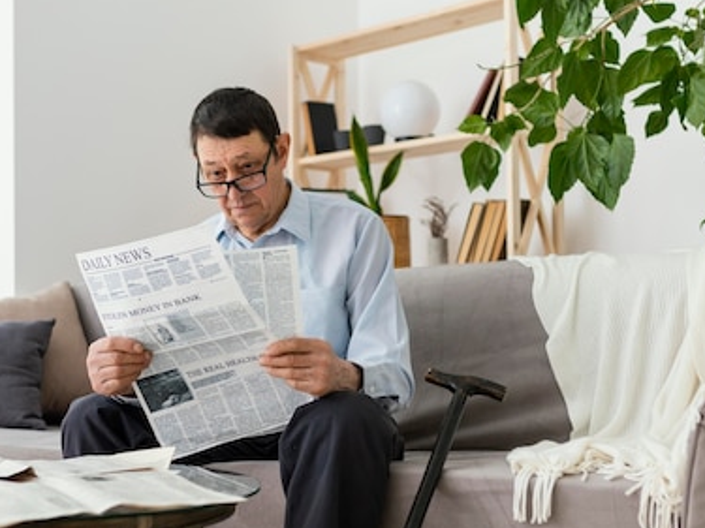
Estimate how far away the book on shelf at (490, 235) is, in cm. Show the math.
Edges: (499, 199), (485, 262)
Real size: about 18.1 cm
Size in the image = sqrt((499 - 485)^2 + (262 - 199)^2) = 65 px
Focal length: about 1170 px
Distance from the camera = focal length * real size / size in the image = 1170 * 18.1 / 65 = 325.8 cm
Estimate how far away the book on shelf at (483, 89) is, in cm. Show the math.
Edges: (496, 68), (473, 115)
Real size: about 15.1 cm
Size in the image = sqrt((496 - 473)^2 + (115 - 68)^2) = 52 px
Distance from the camera = focal length * real size / size in the image = 1170 * 15.1 / 52 = 339.8 cm
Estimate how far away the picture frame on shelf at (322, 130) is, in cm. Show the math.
Edges: (316, 100), (325, 153)
Real size: about 17.3 cm
Size in the image = sqrt((325 - 316)^2 + (153 - 100)^2) = 54 px
Distance from the camera = focal length * real size / size in the image = 1170 * 17.3 / 54 = 374.8 cm
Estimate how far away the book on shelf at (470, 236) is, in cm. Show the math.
Edges: (479, 201), (462, 264)
Real size: about 18.7 cm
Size in the image = sqrt((479 - 462)^2 + (264 - 201)^2) = 65 px
Distance from the camera = focal length * real size / size in the image = 1170 * 18.7 / 65 = 336.6 cm
